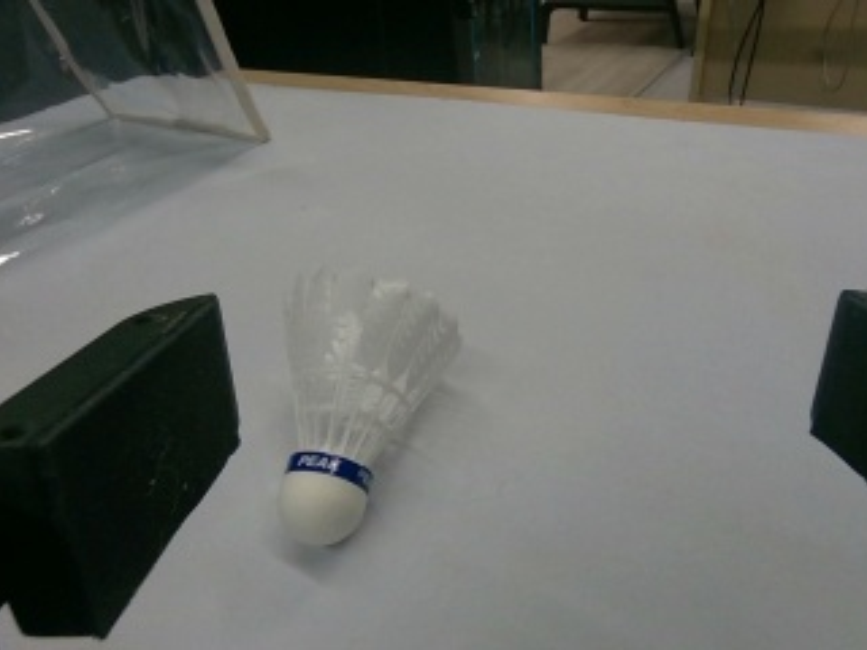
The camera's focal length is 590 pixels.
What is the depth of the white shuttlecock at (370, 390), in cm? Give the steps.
True size ~ 6.8 cm
Edges: (366, 499), (375, 280)
Size in the image = sqrt((375 - 366)**2 + (499 - 280)**2) = 219 px
Distance = focal length * true size / size in the image = 590 * 6.8 / 219 = 18.3 cm
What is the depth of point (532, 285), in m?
0.28
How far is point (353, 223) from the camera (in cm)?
34.1
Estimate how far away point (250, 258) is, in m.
0.32
